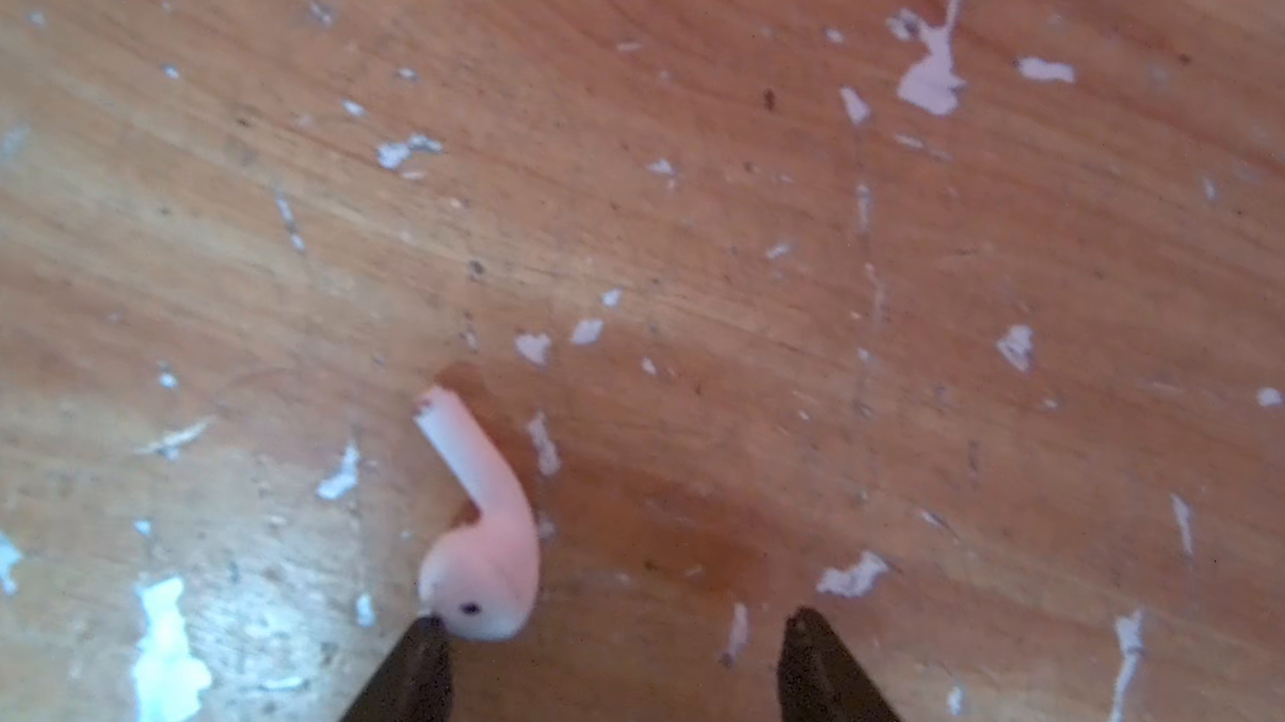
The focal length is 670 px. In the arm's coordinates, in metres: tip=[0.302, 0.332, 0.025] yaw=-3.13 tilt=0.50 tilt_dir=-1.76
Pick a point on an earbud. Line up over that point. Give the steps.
Earbud: at (485, 560)
Going straight down, the gripper lands at: (605, 616)
Gap right in the image ≈ -0.018 m
Gap up in the image ≈ 0.010 m
Image right, in the arm's axes = (cos(yaw), sin(yaw)) = (cos(-3.13), sin(-3.13)) = (-1.000, -0.012)
Image up, in the arm's axes = (-sin(yaw), cos(yaw)) = (0.012, -1.000)
Move = gap right · image right + gap up · image up = -0.018 · (-1.000, -0.012) + 0.010 · (0.012, -1.000) = (0.018, -0.010) m
Target = tip + move = (0.302, 0.332) + (0.018, -0.010) = (0.320, 0.322) m
Distance to move = √(0.018² + (-0.010)²) = 0.021 m
Already lined up (within 0.02 m)? 0.021 ≥ 0.02, so no
